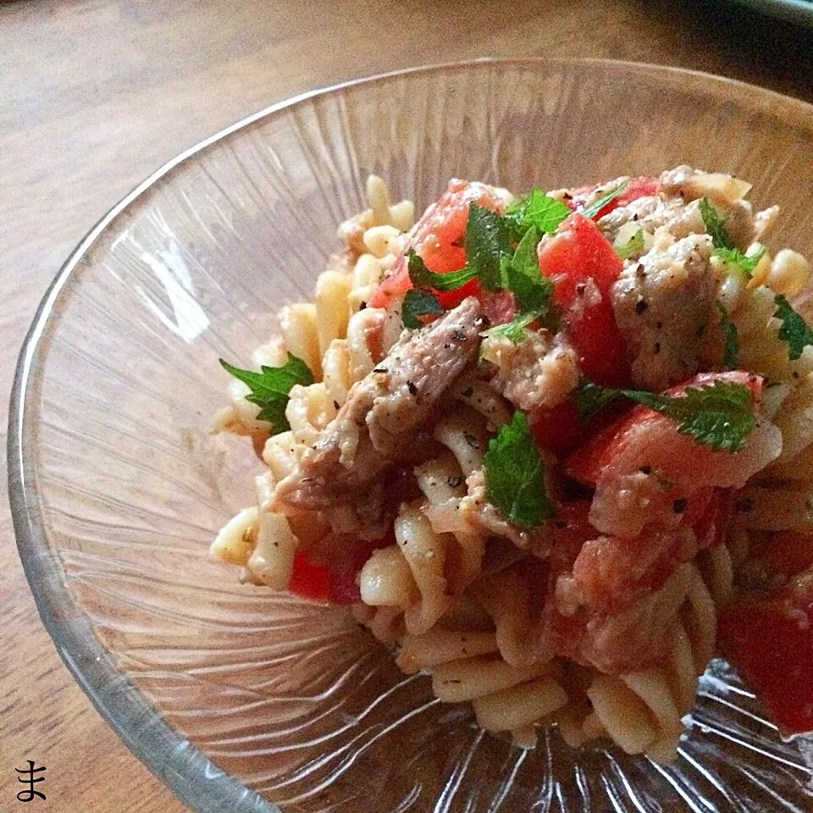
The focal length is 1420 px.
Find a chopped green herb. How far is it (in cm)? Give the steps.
Pixel: (689, 410)
Edge pixels: (574, 393), (755, 420)
Apparent size = √((755 - 574)² + (420 - 393)²) = 183 px
Actual size ≈ 2.6 cm
Depth = focal length × actual size / apparent size = 1420 × 2.6 / 183 = 20.2 cm
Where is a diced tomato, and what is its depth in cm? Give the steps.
Pixel: (662, 464)
Edge pixels: (579, 481), (771, 425)
Apparent size = √((771 - 579)² + (481 - 425)²) = 200 px
Actual size ≈ 2.8 cm
Depth = focal length × actual size / apparent size = 1420 × 2.8 / 200 = 19.9 cm
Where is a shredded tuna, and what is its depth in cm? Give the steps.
Pixel: (384, 414)
Edge pixels: (284, 509), (479, 309)
Apparent size = √((479 - 284)² + (509 - 309)²) = 279 px
Actual size ≈ 4.2 cm
Depth = focal length × actual size / apparent size = 1420 × 4.2 / 279 = 21.4 cm
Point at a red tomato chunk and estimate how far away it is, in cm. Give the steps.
Pixel: (587, 296)
Edge pixels: (568, 218), (611, 386)
Apparent size = √((611 - 568)² + (386 - 218)²) = 173 px
Actual size ≈ 2.6 cm
Depth = focal length × actual size / apparent size = 1420 × 2.6 / 173 = 21.3 cm
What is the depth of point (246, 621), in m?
0.237
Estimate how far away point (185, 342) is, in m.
0.269
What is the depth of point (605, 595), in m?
0.201
